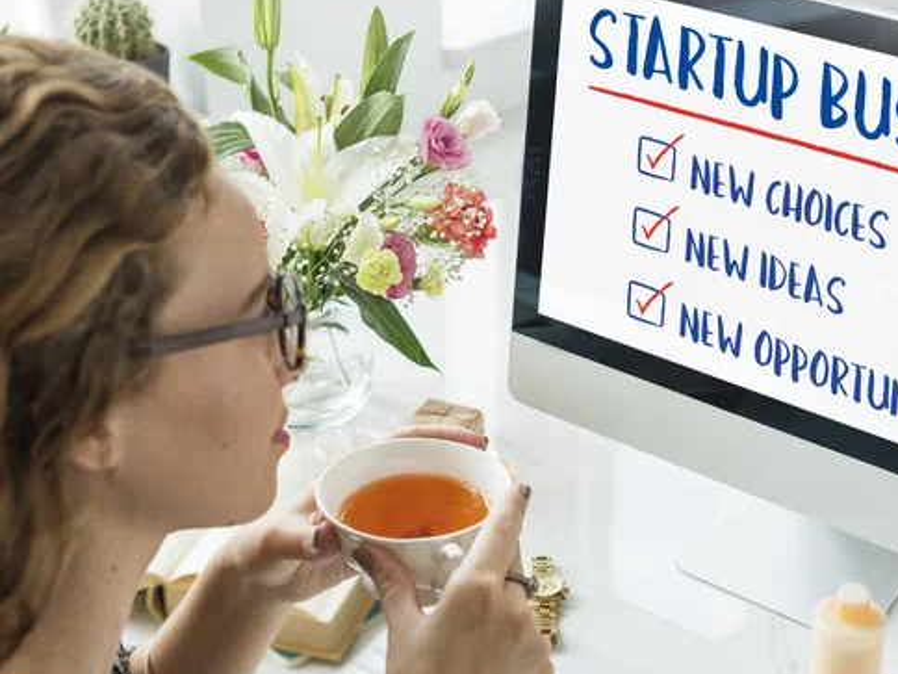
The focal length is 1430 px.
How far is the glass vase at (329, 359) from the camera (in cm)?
136.0
